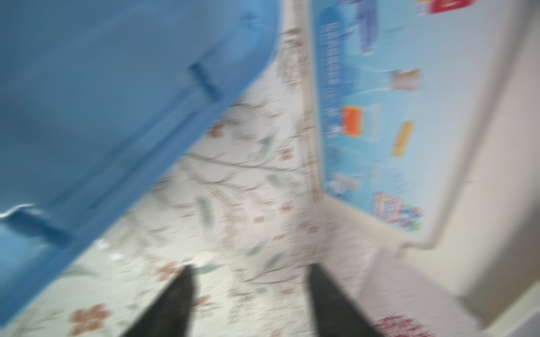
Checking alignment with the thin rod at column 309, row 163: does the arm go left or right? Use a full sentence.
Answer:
With the gripper as reference, the thin rod at column 309, row 163 sits to the right.
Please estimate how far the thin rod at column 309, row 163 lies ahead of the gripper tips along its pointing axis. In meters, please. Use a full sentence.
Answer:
In the pointing direction, the distance still to close between the jaws and the thin rod at column 309, row 163 is 0.142 metres.
